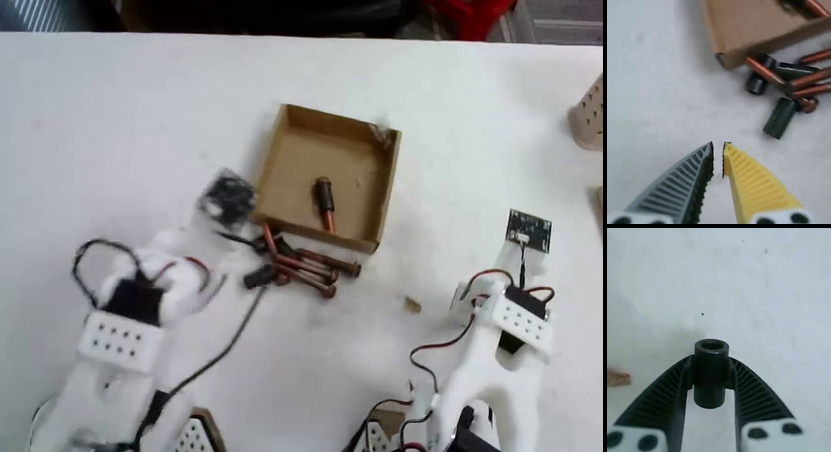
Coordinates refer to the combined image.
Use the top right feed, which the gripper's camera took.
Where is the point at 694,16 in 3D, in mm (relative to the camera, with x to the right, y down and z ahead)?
(-30, -116, 258)

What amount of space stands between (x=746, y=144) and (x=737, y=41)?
0.376 feet

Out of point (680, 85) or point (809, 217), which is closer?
point (809, 217)

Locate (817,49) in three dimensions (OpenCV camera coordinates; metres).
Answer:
(0.101, -0.064, 0.214)

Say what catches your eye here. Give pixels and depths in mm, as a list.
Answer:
- loose sleeve (780, 118): 206 mm

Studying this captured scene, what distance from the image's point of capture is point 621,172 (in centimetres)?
24.8

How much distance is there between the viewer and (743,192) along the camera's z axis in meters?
0.09

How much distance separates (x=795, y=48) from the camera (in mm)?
221

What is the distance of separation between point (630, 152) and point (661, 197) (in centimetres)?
18.1

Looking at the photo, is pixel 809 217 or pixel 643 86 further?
pixel 643 86

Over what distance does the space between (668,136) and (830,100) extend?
0.17m

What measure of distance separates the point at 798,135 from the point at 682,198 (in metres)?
0.15

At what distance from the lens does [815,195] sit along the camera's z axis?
187 millimetres

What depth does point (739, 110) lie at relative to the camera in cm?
22.1

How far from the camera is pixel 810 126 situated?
0.654ft

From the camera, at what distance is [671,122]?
0.789ft

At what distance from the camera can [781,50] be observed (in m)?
0.23
